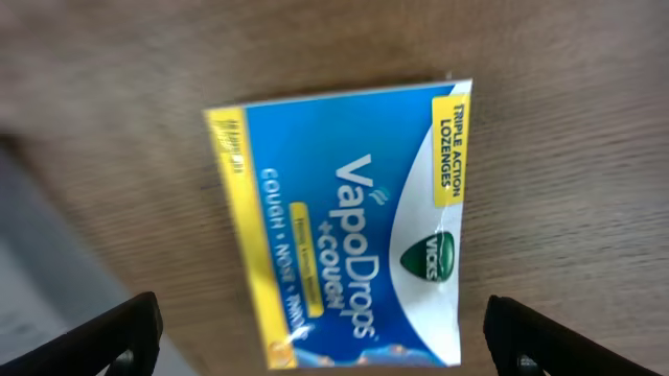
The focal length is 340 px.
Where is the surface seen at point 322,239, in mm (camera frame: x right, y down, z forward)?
(-3, 18, 117)

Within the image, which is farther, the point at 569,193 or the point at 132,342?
the point at 569,193

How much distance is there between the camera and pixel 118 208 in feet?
0.49

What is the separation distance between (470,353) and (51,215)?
0.692 feet

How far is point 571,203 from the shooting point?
0.452 ft

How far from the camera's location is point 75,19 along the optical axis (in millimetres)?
122

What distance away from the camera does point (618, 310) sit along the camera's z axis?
15.6 cm

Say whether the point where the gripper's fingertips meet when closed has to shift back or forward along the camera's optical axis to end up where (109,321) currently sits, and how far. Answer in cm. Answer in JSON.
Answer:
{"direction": "back", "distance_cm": 2.2}

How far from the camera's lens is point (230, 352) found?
0.18 m

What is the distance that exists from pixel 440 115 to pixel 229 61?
0.256 feet

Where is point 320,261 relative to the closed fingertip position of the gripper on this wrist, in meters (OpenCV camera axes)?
(-0.004, -0.008, 0.025)

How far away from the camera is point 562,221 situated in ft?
0.46

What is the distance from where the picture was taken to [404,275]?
0.12m

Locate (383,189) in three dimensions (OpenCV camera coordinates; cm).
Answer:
(1.6, 0.1, 10.8)

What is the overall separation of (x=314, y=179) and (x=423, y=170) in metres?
0.03

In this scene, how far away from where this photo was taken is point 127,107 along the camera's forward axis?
5.21 inches

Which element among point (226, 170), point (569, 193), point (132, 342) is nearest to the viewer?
point (132, 342)

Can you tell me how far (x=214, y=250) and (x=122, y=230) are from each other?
0.141ft

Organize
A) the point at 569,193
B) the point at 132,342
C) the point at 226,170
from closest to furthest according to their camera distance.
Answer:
the point at 132,342 → the point at 226,170 → the point at 569,193

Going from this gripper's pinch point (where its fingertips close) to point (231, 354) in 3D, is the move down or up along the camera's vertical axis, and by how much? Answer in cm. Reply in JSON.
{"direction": "down", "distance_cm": 5.4}

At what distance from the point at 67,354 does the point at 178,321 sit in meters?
0.12

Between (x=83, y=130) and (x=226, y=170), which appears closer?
(x=226, y=170)

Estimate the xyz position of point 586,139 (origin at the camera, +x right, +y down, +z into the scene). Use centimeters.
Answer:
(9.7, -1.8, 12.8)

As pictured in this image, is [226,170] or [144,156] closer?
[226,170]

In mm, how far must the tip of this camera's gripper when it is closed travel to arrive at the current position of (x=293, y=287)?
34

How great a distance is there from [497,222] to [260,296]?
0.334 ft

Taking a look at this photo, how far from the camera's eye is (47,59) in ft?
0.42
